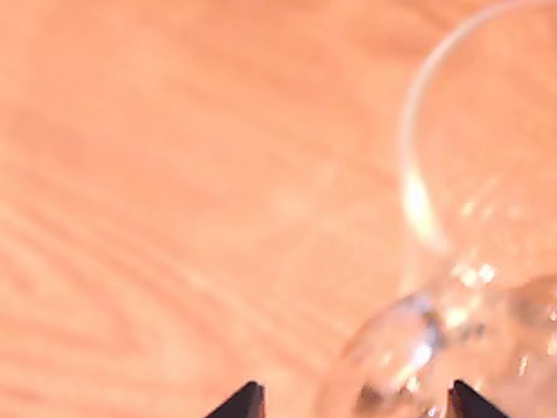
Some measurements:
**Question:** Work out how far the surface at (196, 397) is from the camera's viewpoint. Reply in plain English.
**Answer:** Measured from the camera, the surface at (196, 397) is 21.9 centimeters away.

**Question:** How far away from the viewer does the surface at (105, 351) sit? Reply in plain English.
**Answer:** Measured from the camera, the surface at (105, 351) is 22.8 centimeters away.

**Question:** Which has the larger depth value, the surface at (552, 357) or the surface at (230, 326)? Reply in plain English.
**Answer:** Depth comparison of the surface at (552, 357) and the surface at (230, 326): the farther is the surface at (230, 326).

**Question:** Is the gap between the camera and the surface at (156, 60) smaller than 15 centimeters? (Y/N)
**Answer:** N.

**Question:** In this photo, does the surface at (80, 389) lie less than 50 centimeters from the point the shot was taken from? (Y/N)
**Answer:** Y.

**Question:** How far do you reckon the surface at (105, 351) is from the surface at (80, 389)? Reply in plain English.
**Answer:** Between the surface at (105, 351) and the surface at (80, 389), the distance is 1.2 centimeters.

